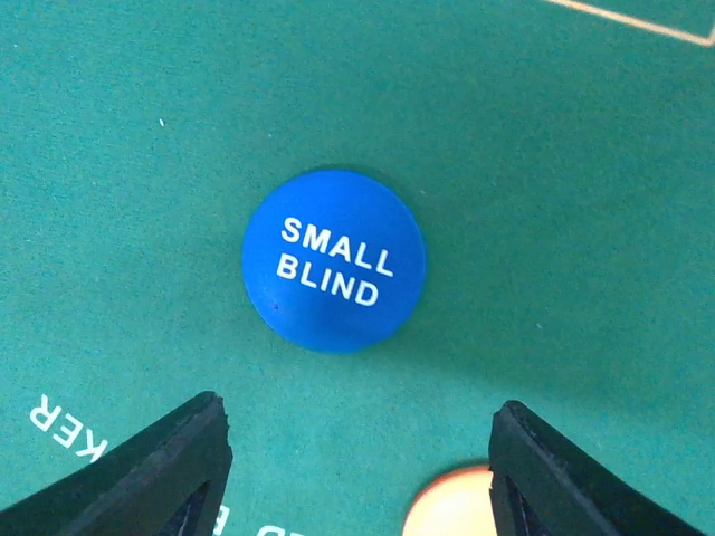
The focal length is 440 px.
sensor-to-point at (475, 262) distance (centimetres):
11.4
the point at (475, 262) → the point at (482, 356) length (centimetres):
2.6
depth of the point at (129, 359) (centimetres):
13.0
